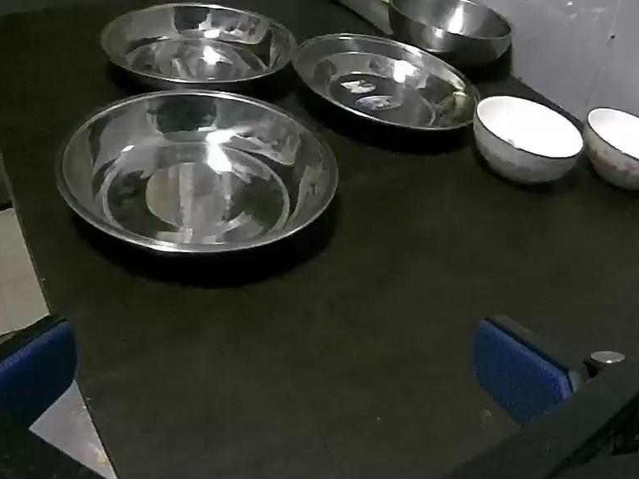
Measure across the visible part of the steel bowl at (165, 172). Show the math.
Physical span ≈ 16.5 cm
Edges: (58, 173), (337, 173)
Apparent span = 337 - 58 = 279 px
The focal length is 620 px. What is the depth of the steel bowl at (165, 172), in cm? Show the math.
Depth = focal length * physical span / apparent span = 620 * 16.5 / 279 = 36.7 cm
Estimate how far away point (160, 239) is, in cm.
32.7
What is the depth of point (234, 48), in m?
0.557
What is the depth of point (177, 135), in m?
0.412
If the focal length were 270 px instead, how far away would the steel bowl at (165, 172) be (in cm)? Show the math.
Depth = focal length * physical span / apparent span = 270 * 16.5 / 279 = 16.0 cm
